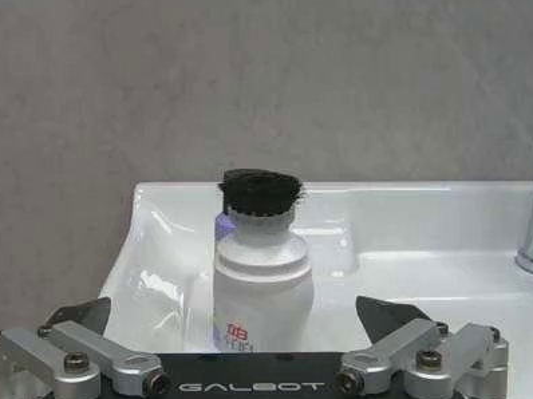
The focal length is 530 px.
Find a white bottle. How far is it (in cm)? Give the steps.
Pixel: (263, 269)
Endpoints: (213, 279), (311, 279)
Span in the image = 311 - 213 = 98 px
Physical span: about 3.9 cm
Depth = focal length * physical span / span in the image = 530 * 3.9 / 98 = 21.1 cm
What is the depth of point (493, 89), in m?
0.530
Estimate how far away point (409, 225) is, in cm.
53.2
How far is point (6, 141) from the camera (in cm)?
54.1
